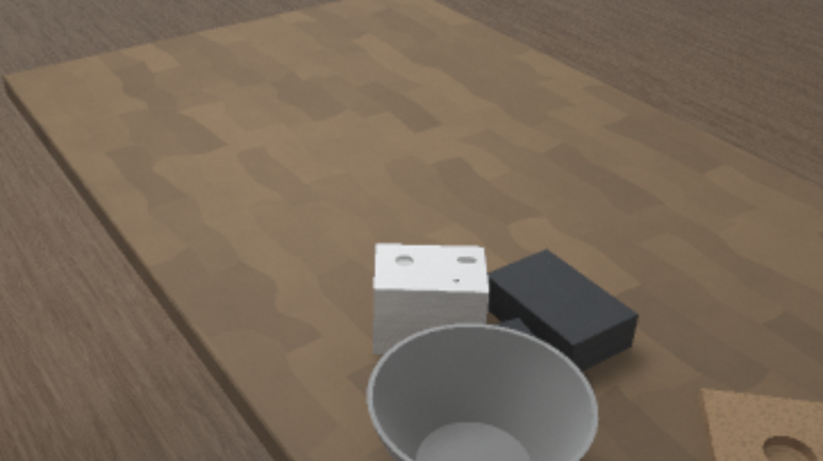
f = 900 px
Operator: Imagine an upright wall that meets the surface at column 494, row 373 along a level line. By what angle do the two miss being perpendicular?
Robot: 63 degrees.
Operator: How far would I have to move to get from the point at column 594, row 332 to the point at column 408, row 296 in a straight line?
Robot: 15 cm.
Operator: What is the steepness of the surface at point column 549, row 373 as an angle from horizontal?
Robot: 68 degrees.
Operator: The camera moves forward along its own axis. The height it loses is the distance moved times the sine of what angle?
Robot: 34 degrees.
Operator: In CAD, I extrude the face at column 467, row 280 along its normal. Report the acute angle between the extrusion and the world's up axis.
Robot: 2 degrees.
